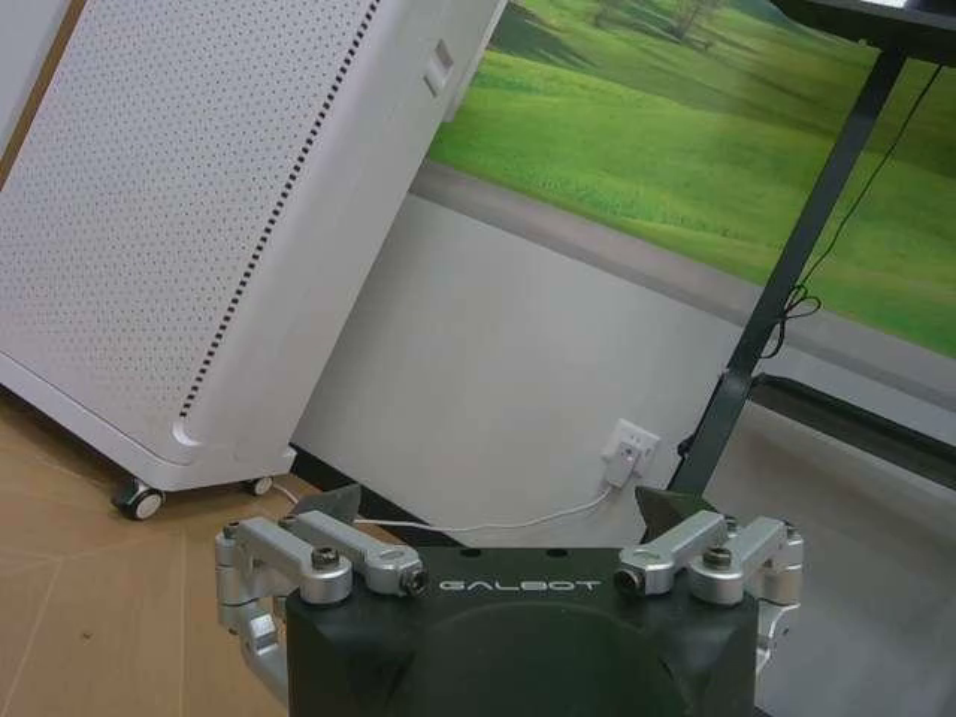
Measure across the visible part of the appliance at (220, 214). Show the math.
Real size ≈ 59.6 cm
Opposite edges: (31, 127), (362, 280)
Size in the image = sqrt((362 - 31)^2 + (280 - 127)^2) = 365 px
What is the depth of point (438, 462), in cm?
124.0
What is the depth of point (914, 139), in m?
1.049
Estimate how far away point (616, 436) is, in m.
1.141
